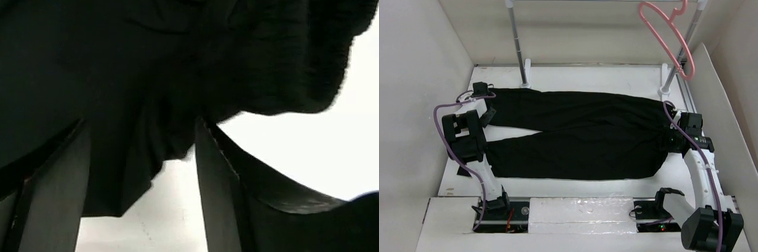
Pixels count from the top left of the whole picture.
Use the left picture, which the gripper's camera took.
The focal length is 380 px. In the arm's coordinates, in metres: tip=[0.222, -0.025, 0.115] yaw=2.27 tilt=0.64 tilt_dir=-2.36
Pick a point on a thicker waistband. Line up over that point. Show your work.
Thicker waistband: pixel (299, 35)
Where the gripper would land: (155, 79)
Gap right in the picture ≈ 0.069 m
Gap up in the picture ≈ 0.031 m
Picture right, in the arm's axes = (cos(yaw), sin(yaw)) = (cos(2.27), sin(2.27)) = (-0.644, 0.765)
Picture up, in the arm's axes = (-sin(yaw), cos(yaw)) = (-0.765, -0.644)
Move = gap right * picture right + gap up * picture up = 0.069 * (-0.644, 0.765) + 0.031 * (-0.765, -0.644) = (-0.068, 0.033) m
Target = tip + move = (0.222, -0.025) + (-0.068, 0.033) = (0.154, 0.008) m
Length of the move = sqrt((-0.068)^2 + 0.033^2) = 0.076 m
Lined up before the move (within 0.02 m)? 0.076 >= 0.02, so no
